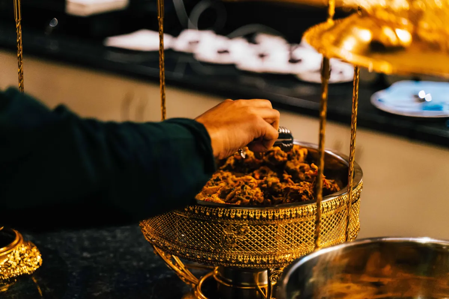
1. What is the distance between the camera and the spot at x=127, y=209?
It's 98.2 cm away.
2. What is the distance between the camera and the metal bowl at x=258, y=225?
It's 115.4 cm away.
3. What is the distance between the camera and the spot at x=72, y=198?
It's 95.2 cm away.
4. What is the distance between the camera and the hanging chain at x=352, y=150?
It's 115.3 cm away.
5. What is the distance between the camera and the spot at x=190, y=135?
It's 105.3 cm away.
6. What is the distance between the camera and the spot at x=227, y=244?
It's 116.3 cm away.
